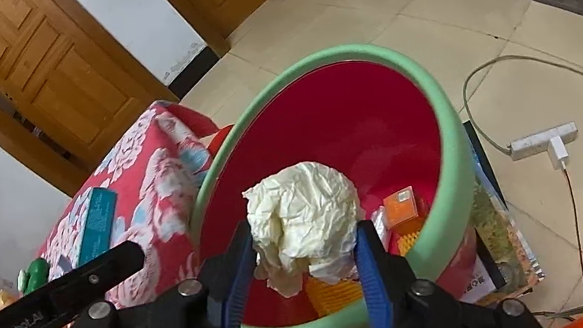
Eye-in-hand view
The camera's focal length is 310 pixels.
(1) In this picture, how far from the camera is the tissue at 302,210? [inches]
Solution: ~4.7 in
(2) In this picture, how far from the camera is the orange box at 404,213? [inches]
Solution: ~14.3 in
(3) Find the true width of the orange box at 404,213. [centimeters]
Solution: ~4.9 cm
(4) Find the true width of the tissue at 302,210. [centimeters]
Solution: ~4.1 cm
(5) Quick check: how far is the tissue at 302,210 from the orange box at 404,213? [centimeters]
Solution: ~27.8 cm
